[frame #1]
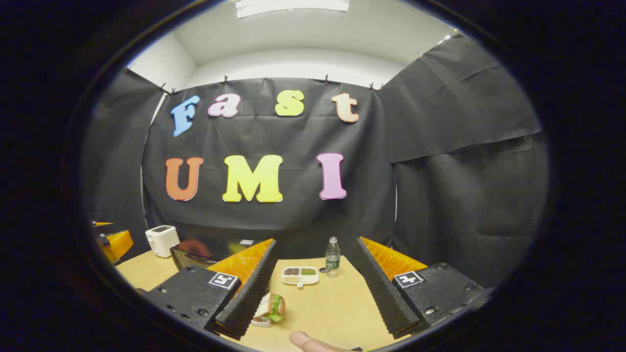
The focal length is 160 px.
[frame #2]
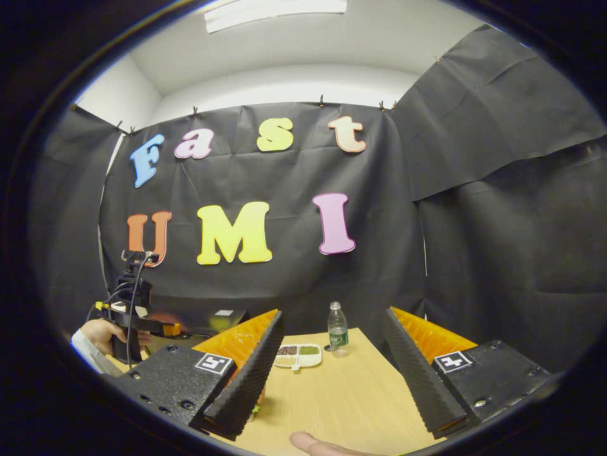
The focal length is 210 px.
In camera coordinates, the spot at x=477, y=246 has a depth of 50.7 centimeters.
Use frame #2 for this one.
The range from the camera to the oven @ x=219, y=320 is 52.2 centimeters.
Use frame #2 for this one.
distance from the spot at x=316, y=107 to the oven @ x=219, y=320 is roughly 131.2 centimeters
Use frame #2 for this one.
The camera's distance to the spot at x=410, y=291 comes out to 84.4 centimeters.
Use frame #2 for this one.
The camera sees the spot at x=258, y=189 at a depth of 93.8 centimeters.
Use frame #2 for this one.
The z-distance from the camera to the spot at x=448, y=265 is 67.1 centimeters.
